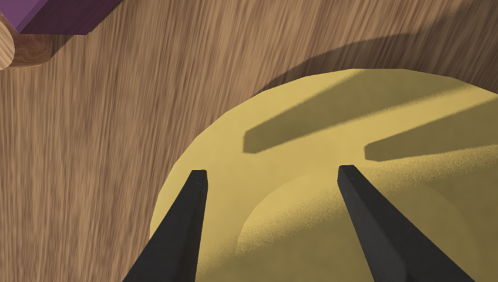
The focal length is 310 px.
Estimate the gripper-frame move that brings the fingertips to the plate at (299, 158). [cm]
right by 1.4 cm; up by 0.3 cm; forward by 1.1 cm
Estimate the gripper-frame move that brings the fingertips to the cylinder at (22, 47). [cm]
left by 11.7 cm; up by 5.3 cm; forward by 3.0 cm
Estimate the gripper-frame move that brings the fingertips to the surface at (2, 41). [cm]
left by 12.4 cm; up by 5.6 cm; forward by 2.7 cm
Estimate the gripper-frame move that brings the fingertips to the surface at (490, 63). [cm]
right by 9.4 cm; up by 4.9 cm; forward by 1.3 cm
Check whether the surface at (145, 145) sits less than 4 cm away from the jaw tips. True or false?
false
